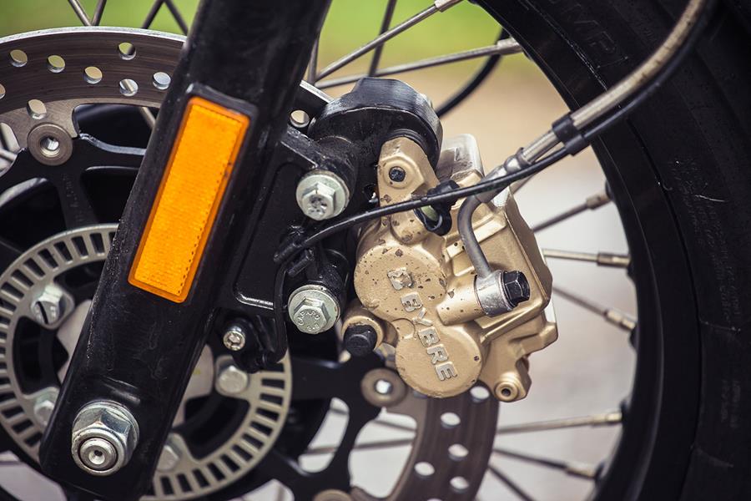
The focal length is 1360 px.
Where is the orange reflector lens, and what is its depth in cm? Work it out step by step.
Position in the image: (189, 199)
Edge pixels: (155, 292), (220, 107)
Size in the image = √((220 - 155)² + (292 - 107)²) = 196 px
True size ≈ 8.5 cm
Distance from the camera = focal length · true size / size in the image = 1360 · 8.5 / 196 = 59.0 cm
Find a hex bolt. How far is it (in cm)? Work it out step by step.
Position in the image: (103, 437)
Edge pixels: (92, 474), (114, 402)
Size in the image = √((114 - 92)² + (474 - 402)²) = 75 px
True size ≈ 3.6 cm
Distance from the camera = focal length · true size / size in the image = 1360 · 3.6 / 75 = 65.3 cm
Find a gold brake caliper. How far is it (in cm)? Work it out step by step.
Position in the image: (444, 283)
Edge pixels: (399, 138), (504, 401)
Size in the image = √((504 - 399)² + (401 - 138)²) = 283 px
True size ≈ 13.2 cm
Distance from the camera = focal length · true size / size in the image = 1360 · 13.2 / 283 = 63.4 cm
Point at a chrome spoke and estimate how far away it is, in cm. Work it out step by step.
Position in the image: (434, 62)
Edge pixels: (317, 85), (519, 45)
Size in the image = √((519 - 317)² + (85 - 45)²) = 206 px
True size ≈ 11.3 cm
Distance from the camera = focal length · true size / size in the image = 1360 · 11.3 / 206 = 74.6 cm
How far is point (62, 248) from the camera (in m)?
0.688
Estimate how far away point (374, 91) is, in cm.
61.8
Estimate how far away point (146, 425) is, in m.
0.648
